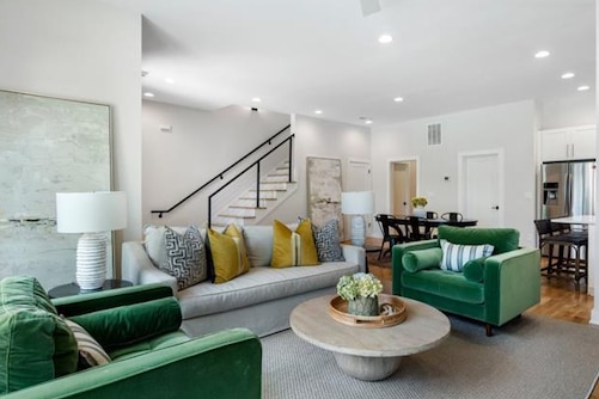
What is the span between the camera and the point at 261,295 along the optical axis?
9.89 ft

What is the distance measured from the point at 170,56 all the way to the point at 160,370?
4.29 metres

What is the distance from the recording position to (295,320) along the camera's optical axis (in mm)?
2341

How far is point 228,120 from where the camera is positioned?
7613mm

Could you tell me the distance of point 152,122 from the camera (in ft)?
22.0

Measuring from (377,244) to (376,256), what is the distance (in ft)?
4.91

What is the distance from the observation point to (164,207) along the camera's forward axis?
681 cm

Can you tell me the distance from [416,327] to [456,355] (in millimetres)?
722

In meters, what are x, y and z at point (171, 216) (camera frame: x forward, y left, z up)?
(6.90, 2.35, -0.32)

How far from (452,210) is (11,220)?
6982 millimetres

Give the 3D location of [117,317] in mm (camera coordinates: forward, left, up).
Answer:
(1899, 911, -595)

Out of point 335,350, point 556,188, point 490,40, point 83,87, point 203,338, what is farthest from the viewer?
point 556,188

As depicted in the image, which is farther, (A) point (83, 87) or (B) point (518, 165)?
(B) point (518, 165)

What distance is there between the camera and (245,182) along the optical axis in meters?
7.89

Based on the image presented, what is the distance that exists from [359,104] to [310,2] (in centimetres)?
377

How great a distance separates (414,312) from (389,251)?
14.0 feet

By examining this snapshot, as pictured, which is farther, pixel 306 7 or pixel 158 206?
pixel 158 206

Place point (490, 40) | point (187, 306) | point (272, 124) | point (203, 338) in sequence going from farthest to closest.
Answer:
point (272, 124) → point (490, 40) → point (187, 306) → point (203, 338)

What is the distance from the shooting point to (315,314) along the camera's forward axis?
243cm

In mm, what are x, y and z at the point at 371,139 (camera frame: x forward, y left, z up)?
(9041, -1850, 1537)

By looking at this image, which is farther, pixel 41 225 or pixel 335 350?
pixel 41 225

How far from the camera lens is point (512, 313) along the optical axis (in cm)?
293

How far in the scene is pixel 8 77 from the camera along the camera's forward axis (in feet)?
9.42
